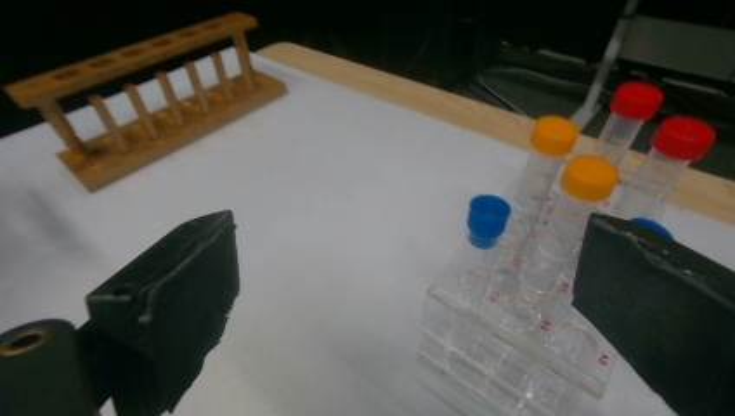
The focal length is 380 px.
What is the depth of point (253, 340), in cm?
23.8
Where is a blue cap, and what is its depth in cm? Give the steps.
Location: (487, 205)
Edges: (477, 246), (493, 197)
Size in the image = sqrt((493 - 477)^2 + (246 - 197)^2) = 52 px
Real size: about 2.2 cm
Distance from the camera = focal length * real size / size in the image = 380 * 2.2 / 52 = 16.1 cm
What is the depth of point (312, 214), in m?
0.32
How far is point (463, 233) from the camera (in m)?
0.30
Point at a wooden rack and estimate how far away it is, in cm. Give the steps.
Location: (108, 156)
Edges: (59, 134), (248, 52)
Size in the image = sqrt((248 - 59)^2 + (134 - 52)^2) = 206 px
Real size: about 20.7 cm
Distance from the camera = focal length * real size / size in the image = 380 * 20.7 / 206 = 38.2 cm
